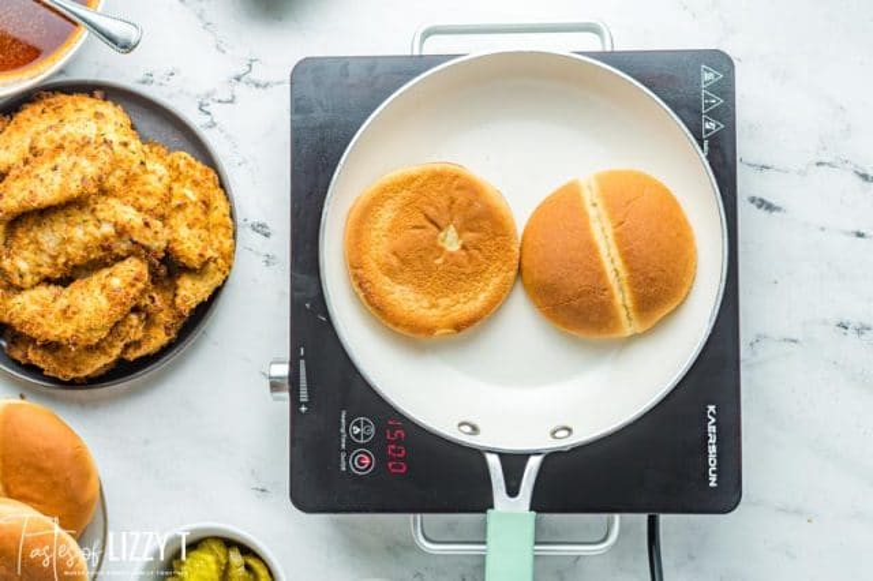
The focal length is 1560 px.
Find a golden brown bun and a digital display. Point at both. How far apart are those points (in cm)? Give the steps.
Golden brown bun: pixel (609, 254), depth ≈ 93.6 cm
Digital display: pixel (396, 448), depth ≈ 97.3 cm
Gap in the image plane ≈ 17.6 cm
Depth gap = 97.3 − 93.6 = 3.7 cm
Total distance = √(gap in the image plane² + depth gap²) = √(17.6² + 3.7²) = 18.0 cm
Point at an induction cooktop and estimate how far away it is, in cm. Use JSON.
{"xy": [439, 468], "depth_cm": 97.4}
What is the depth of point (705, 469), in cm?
96.9
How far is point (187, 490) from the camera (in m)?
1.034
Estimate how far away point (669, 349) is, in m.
0.953
